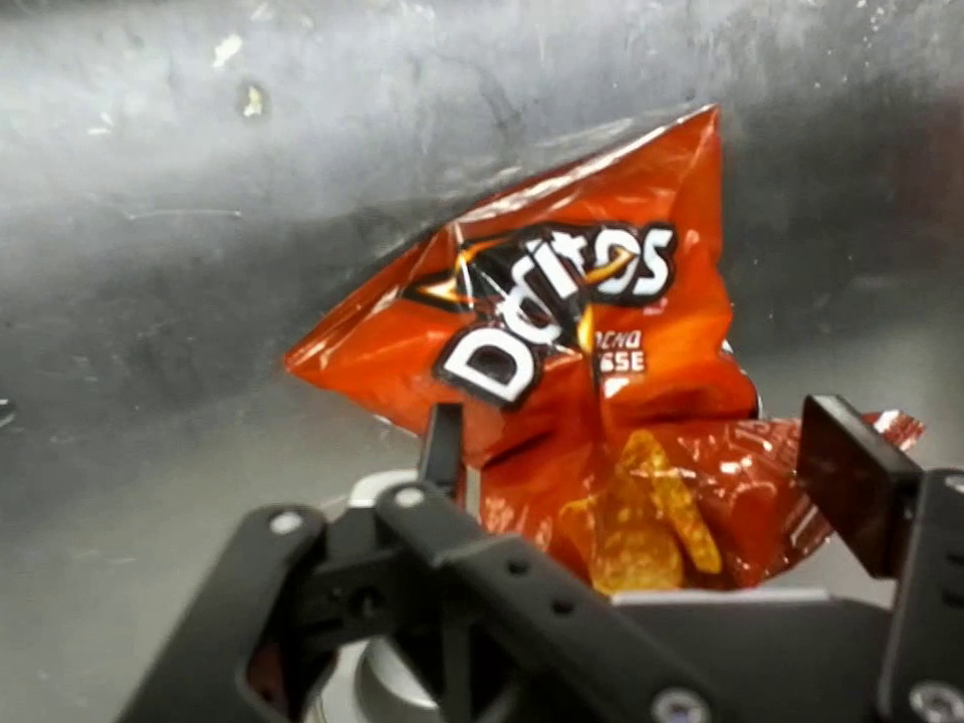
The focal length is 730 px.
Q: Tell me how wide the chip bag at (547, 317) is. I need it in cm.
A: 6.4
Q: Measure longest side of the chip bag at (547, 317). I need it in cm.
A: 11.3
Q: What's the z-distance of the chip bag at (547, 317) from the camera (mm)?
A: 179
